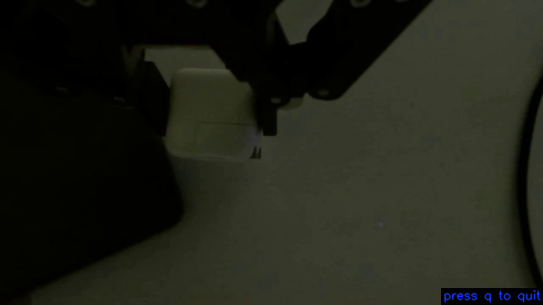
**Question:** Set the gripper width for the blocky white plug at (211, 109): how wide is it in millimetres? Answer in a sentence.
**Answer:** Side to side, the width of the blocky white plug at (211, 109) is about 42mm.

